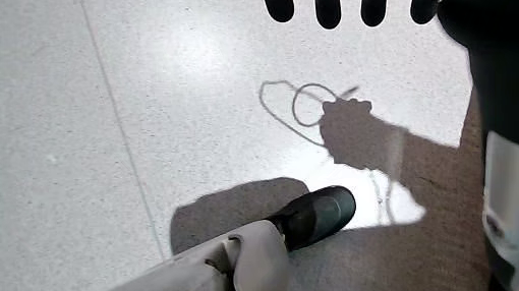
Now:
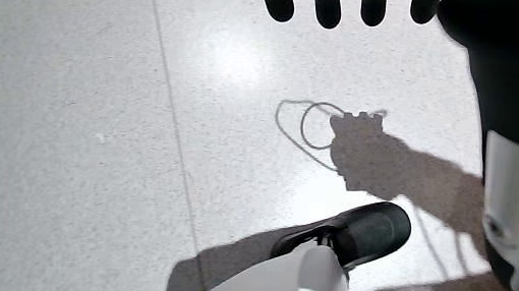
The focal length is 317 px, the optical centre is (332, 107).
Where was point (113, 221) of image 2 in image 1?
[76, 236]
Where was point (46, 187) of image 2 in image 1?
[5, 212]
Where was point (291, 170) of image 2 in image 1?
[243, 168]
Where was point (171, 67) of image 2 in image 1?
[113, 82]
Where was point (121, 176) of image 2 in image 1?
[78, 193]
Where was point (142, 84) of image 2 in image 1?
[86, 102]
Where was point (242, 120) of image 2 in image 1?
[191, 126]
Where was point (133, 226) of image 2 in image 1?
[97, 238]
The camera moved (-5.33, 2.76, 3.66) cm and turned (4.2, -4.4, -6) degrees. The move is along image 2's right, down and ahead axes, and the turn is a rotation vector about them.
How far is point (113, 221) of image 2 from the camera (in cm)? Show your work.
Same point in image 1: (76, 236)
Lens distortion: small
With the camera's turn undone = (76, 236) rotated by (-4.2, 4.4, 6) degrees = (95, 230)
Parallax in x = 95 - 113 = -18 px
Pixels from centre = 95 - 332 = -237 px
Depth = (focal length * move right - pixels from centre * move ahead) / parallax = (317 * (-5.33) - (-237) * 3.66) / (-18) = (-1689.61 - (-867.42)) / (-18) = -822.19 / (-18) = 45.7 cm
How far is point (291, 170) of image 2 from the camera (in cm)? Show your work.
Same point in image 1: (243, 168)
Lens distortion: small
With the camera's turn undone = (243, 168) rotated by (-4.2, 4.4, 6) degrees = (261, 183)
Parallax in x = 261 - 291 = -30 px
Pixels from centre = 261 - 332 = -71 px
Depth = (focal length * move right - pixels from centre * move ahead) / parallax = (317 * (-5.33) - (-71) * 3.66) / (-30) = (-1689.61 - (-259.86)) / (-30) = -1429.75 / (-30) = 47.7 cm
